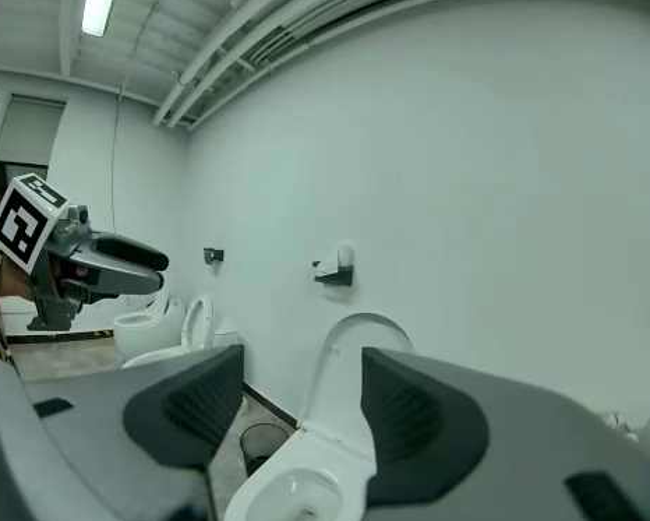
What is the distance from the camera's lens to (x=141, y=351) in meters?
1.343

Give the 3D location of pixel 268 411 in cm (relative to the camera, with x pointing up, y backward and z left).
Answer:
(-111.5, -134.0, 38.0)

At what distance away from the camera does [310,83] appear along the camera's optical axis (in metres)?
1.092

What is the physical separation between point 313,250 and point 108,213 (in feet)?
7.753

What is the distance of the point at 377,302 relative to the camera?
93.0 centimetres

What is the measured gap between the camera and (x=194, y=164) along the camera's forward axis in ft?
6.587

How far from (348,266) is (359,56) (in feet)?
3.901

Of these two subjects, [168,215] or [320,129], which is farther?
[168,215]

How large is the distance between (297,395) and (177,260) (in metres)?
2.146

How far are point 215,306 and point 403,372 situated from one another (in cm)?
194.6

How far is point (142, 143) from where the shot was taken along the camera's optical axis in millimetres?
1730

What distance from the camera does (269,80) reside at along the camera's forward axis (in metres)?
1.299

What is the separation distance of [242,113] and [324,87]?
2.914ft

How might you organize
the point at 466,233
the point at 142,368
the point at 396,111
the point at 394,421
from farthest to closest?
the point at 396,111 > the point at 466,233 > the point at 394,421 > the point at 142,368

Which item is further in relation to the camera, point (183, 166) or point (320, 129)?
point (183, 166)

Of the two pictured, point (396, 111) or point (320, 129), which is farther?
point (320, 129)

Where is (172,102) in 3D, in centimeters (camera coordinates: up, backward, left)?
(160.4, -145.3, 151.1)

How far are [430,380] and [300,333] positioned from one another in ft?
3.841

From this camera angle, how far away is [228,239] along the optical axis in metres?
1.574

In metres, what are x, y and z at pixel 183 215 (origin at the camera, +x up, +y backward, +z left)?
(0.527, -2.153, 1.700)

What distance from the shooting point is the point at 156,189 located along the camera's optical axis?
6.461 ft

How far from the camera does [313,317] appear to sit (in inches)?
44.10

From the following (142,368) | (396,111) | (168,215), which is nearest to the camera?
(142,368)
